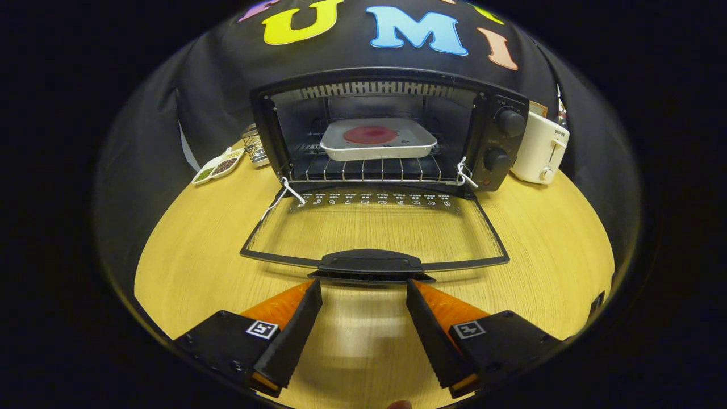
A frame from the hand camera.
Prompt: the surface at 267,275 further than 0.43 m from cam
(Y/N)
Response: N.

Prompt: Quick one: depth of the surface at 325,246? In m, please.
Response: 0.202

Prompt: Say the depth of the surface at 435,330. In m, please.
Response: 0.073

Prompt: dist the surface at 325,246 to the surface at 450,251? In m, please.
Response: 0.140

Prompt: How much distance separates the camera from the surface at 450,251? In m, please.
Response: 0.189

Prompt: Give me the depth of the surface at 289,270. In m, please.
Response: 0.179

Prompt: quick check: the surface at 224,209 or the surface at 299,227 closer to cam?
Response: surface at 299,227

Prompt: Determine the distance from the surface at 224,209 to the surface at 289,270. In m, please.
Response: 0.201

